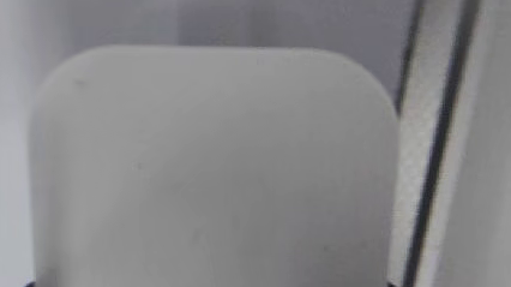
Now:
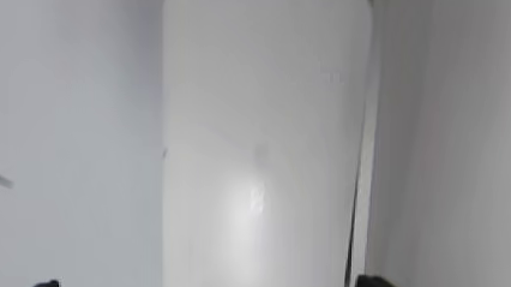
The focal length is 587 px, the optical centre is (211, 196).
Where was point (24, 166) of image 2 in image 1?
out of view
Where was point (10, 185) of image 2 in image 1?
out of view
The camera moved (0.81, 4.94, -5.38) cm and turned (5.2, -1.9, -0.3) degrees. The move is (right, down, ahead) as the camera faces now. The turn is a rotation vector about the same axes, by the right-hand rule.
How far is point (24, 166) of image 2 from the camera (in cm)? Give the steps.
Match in image 1: out of view, so can't triangulate
Depth ≈ 22.6 cm
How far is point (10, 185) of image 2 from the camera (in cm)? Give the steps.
Match in image 1: out of view, so can't triangulate
Depth ≈ 22.9 cm
